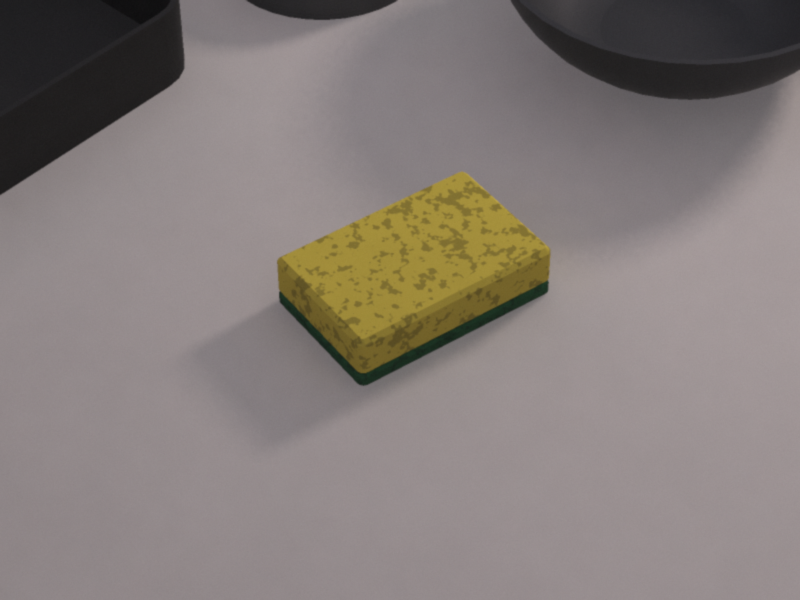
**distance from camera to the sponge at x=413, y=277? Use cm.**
About 87.1 cm

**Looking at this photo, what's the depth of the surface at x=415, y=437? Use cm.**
About 84.5 cm

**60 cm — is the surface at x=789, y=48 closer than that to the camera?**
No

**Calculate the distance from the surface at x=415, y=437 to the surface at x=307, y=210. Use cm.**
About 13.4 cm

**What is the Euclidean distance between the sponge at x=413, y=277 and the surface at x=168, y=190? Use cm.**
About 13.1 cm

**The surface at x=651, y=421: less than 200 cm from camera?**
Yes

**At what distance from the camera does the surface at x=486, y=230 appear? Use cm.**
About 89.0 cm

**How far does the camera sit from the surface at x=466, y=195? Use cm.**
About 90.5 cm

